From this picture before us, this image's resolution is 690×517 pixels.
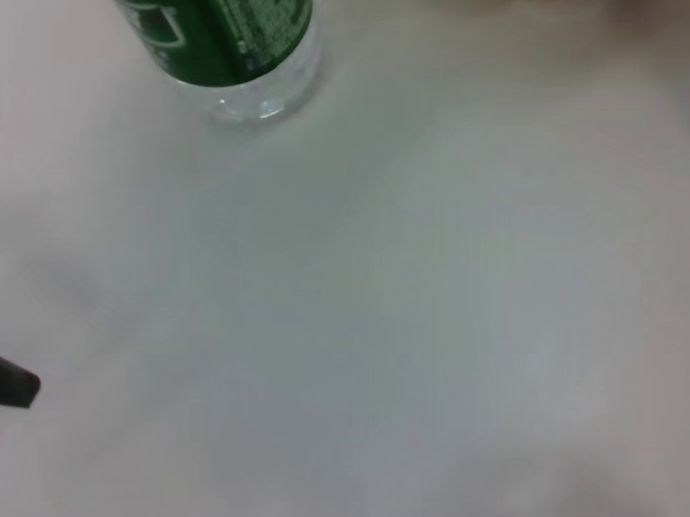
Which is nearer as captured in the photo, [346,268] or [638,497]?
[638,497]

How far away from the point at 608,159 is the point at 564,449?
97 millimetres

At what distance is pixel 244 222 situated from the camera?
0.250m

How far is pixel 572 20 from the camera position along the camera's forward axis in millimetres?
257

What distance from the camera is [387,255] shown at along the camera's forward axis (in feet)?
0.775

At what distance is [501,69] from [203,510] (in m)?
0.181

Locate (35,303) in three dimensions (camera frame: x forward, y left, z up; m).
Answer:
(0.253, 0.110, -0.016)

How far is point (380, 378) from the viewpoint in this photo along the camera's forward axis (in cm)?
22.2

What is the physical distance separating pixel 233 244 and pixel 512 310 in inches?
3.87

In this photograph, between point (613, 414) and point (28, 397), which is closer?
point (28, 397)

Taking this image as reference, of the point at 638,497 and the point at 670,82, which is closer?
the point at 638,497

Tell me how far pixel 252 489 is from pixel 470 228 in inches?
4.29

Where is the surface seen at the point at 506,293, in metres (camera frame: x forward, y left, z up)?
(0.225, -0.052, -0.011)

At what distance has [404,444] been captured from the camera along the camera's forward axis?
213mm

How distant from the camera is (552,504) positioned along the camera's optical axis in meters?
0.200

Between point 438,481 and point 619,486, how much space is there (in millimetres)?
51

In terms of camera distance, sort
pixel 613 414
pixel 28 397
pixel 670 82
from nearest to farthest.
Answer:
pixel 28 397, pixel 613 414, pixel 670 82

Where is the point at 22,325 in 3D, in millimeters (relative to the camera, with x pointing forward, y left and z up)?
(250, 113, -24)

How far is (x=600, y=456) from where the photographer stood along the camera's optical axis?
20.2 cm

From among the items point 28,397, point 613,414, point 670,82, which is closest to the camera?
point 28,397

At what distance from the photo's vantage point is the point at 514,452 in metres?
0.207

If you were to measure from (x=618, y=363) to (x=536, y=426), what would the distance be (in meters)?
0.031

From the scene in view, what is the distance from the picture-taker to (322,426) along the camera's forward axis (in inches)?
8.62
